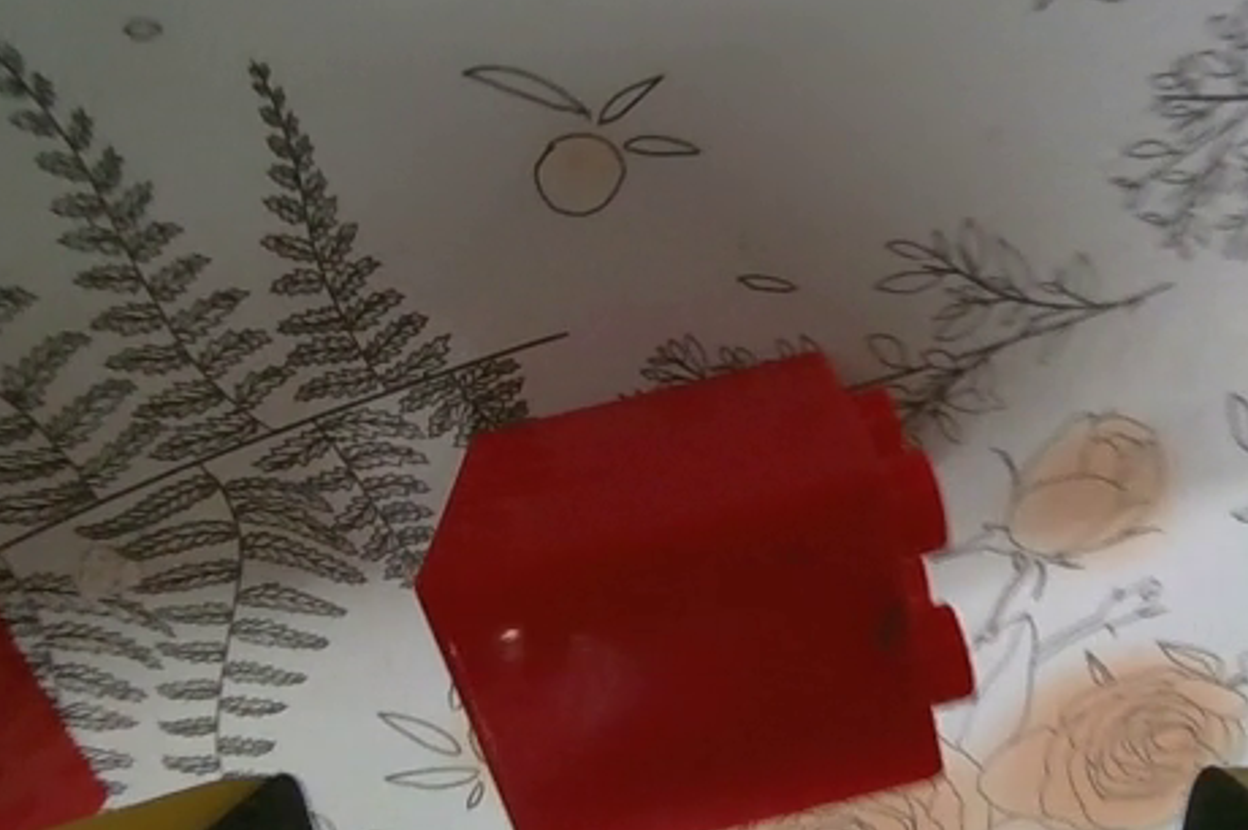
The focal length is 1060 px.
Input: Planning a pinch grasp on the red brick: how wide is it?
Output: 4.1 centimetres
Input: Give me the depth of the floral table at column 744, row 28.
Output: 9.8 centimetres
